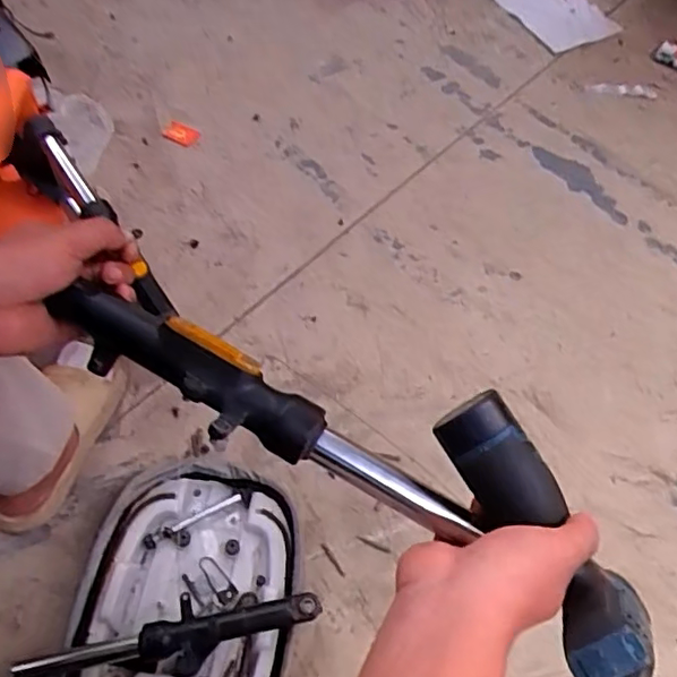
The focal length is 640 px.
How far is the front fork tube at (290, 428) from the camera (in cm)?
44.7
